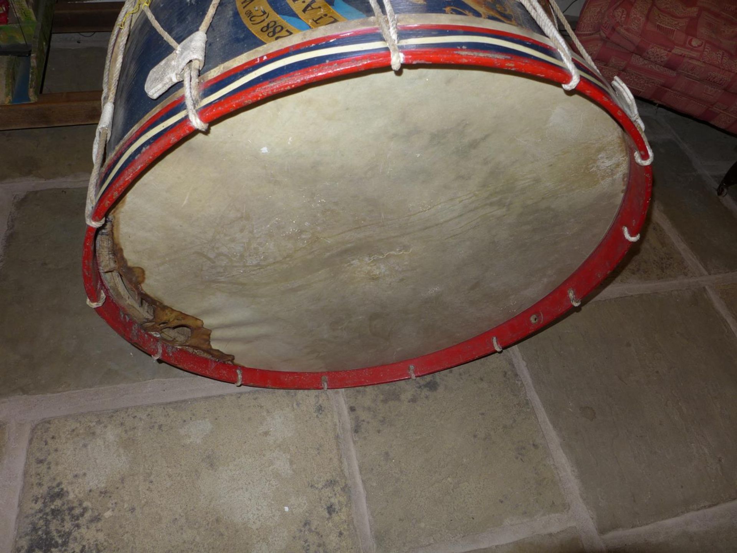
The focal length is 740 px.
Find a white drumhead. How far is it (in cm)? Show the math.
Location: (375, 214)
Edges: (128, 262), (626, 166)
Size in the image = √((626 - 128)² + (262 - 166)²) = 507 px
Physical size ≈ 63.9 cm
Distance = focal length × physical size / size in the image = 740 × 63.9 / 507 = 93.3 cm
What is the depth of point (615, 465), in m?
1.234
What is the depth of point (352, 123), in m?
0.840
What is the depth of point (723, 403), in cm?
133.4
